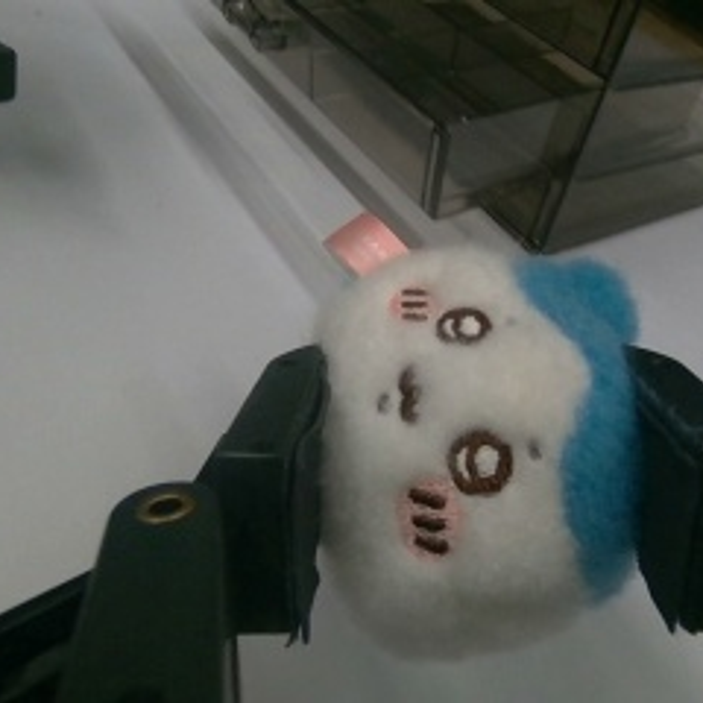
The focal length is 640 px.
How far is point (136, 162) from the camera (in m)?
0.247
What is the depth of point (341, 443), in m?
0.084
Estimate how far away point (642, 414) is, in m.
0.082
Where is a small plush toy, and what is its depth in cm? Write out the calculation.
Pixel: (481, 473)
Edge pixels: (476, 250), (482, 651)
Apparent span = √((482 − 476)² + (651 − 250)²) = 401 px
Actual span ≈ 5.5 cm
Distance = focal length × actual span ÷ apparent span = 640 × 5.5 ÷ 401 = 8.8 cm
